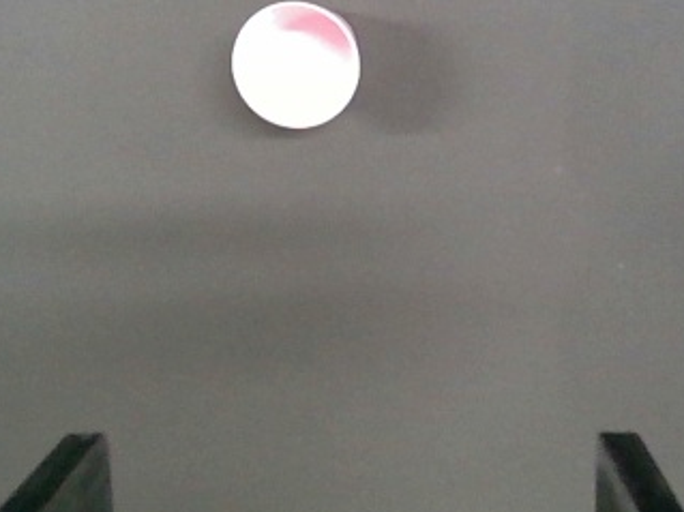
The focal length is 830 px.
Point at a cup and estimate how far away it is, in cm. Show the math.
Location: (299, 63)
Edge pixels: (230, 65), (359, 65)
Apparent span = 359 − 230 = 129 px
Actual span ≈ 8.4 cm
Depth = focal length × actual span ÷ apparent span = 830 × 8.4 ÷ 129 = 54.0 cm
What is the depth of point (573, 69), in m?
0.573
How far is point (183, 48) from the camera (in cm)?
58.7
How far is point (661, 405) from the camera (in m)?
0.624
